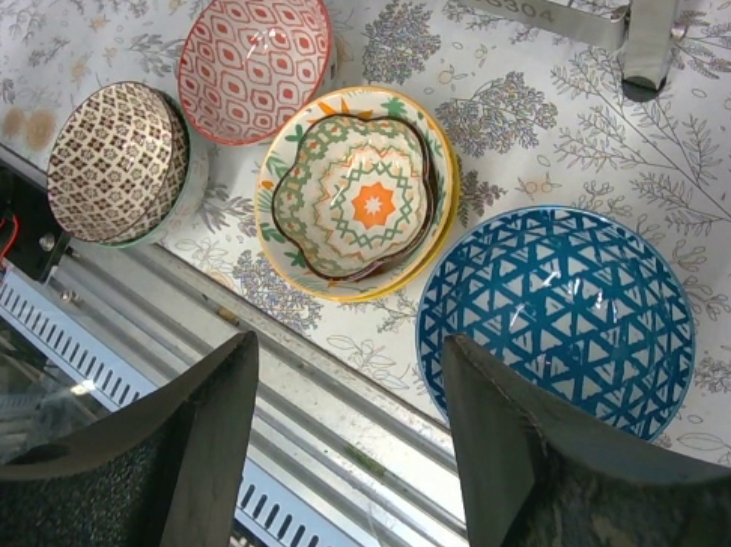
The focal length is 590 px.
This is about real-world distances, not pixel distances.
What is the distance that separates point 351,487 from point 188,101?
277 mm

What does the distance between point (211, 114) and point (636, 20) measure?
270mm

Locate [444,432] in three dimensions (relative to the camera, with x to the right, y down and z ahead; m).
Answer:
(0.047, 0.095, 0.357)

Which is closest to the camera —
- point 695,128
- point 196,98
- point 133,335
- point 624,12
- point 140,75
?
point 624,12

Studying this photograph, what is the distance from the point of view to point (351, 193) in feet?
1.203

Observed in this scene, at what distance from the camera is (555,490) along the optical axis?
6.8 cm

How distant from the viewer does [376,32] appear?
408 mm

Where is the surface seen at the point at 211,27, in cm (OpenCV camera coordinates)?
(-10.8, -17.2, 40.2)

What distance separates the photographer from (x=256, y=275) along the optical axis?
421mm

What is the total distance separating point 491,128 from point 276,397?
22.7 centimetres

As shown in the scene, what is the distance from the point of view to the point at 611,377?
287mm

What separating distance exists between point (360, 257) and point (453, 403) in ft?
0.731

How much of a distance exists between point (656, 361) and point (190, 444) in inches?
9.23

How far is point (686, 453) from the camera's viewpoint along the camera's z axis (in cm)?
4.2

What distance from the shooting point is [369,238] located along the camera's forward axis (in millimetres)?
357

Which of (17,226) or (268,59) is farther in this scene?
(17,226)

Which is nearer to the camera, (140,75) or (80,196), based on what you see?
(80,196)

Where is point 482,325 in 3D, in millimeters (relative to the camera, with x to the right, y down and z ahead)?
(60, 27, 309)

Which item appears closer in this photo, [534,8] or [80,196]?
[534,8]

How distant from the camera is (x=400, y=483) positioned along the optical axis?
36.3 centimetres

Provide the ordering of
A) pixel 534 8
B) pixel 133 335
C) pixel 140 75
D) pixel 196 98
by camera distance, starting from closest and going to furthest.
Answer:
pixel 534 8 → pixel 196 98 → pixel 133 335 → pixel 140 75

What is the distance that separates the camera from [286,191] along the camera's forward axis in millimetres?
356

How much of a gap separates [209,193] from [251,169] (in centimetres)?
4.0
